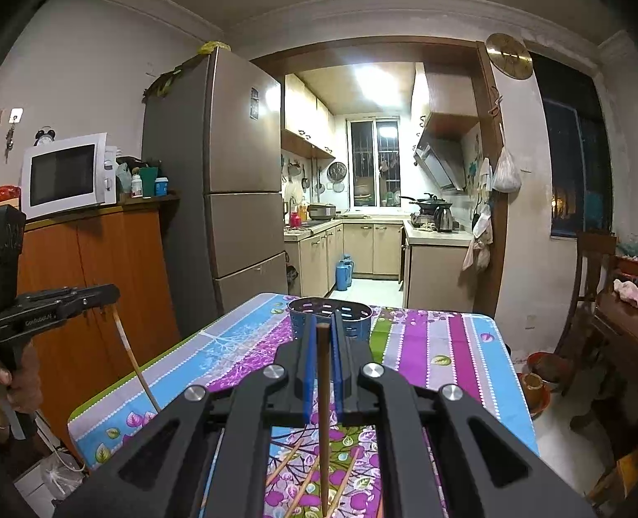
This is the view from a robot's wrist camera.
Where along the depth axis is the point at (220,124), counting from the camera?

Approx. 0.92 metres

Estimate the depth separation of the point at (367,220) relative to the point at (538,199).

Approx. 2.10 metres

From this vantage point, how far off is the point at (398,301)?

Approx. 2.63 metres

